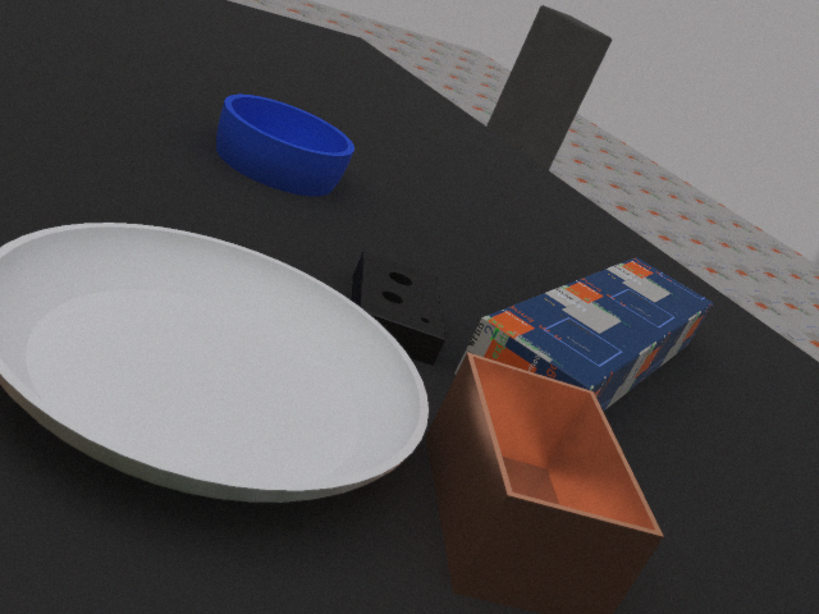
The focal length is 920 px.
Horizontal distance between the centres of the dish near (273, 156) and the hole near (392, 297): 0.166 metres
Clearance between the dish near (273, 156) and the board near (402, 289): 0.084 metres
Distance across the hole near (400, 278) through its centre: 0.012 metres
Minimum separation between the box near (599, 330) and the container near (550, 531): 0.021 metres
